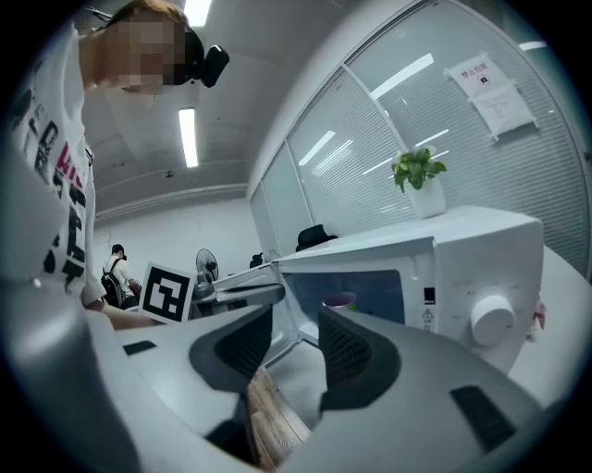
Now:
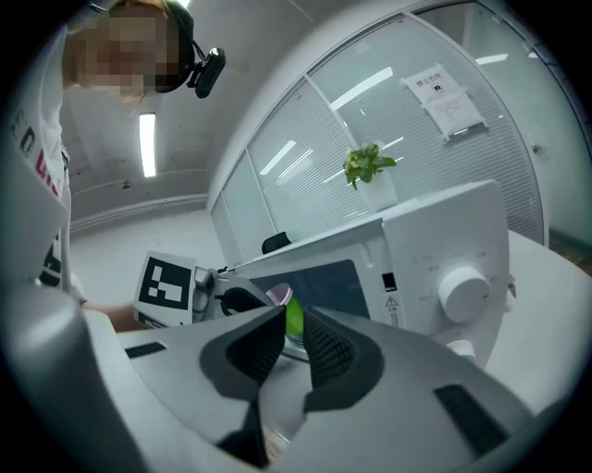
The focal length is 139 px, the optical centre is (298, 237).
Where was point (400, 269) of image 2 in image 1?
[441, 288]
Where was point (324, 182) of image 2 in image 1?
[363, 174]
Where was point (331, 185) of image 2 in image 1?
[371, 177]
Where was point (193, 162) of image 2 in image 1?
[233, 152]
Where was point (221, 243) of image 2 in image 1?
[258, 230]
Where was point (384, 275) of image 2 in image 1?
[426, 289]
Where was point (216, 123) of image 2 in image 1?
[255, 115]
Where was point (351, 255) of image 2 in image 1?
[398, 266]
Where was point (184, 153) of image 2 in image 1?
[224, 145]
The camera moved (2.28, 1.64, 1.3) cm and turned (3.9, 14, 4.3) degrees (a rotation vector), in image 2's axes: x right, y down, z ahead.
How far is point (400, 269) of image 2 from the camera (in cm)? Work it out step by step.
Same point in image 1: (441, 288)
Lens distortion: too large to triangulate
Estimated depth ≈ 9.4 cm
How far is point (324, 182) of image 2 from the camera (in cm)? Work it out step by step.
Same point in image 1: (363, 174)
Lens distortion: too large to triangulate
Estimated depth ≈ 105.6 cm
